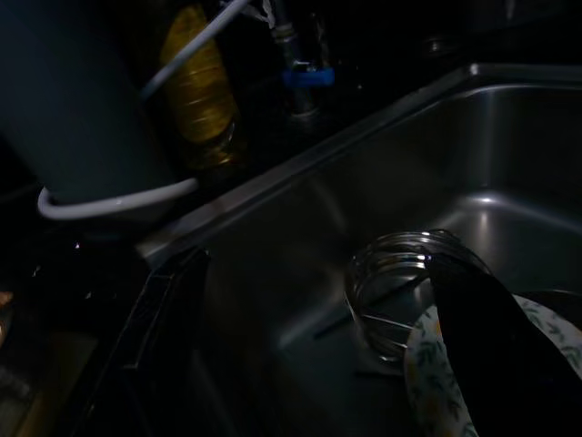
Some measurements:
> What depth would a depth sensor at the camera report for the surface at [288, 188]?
Roughly 41.7 cm
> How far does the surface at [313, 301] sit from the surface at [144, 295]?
Roughly 41.9 cm
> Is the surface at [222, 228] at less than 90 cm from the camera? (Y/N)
Y
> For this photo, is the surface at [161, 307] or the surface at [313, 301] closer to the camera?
The surface at [161, 307]
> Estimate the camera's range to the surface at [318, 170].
Roughly 43.1 cm
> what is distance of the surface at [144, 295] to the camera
Roughly 7.8 cm
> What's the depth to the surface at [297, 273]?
Roughly 45.8 cm
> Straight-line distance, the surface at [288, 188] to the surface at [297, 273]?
Roughly 11.1 cm
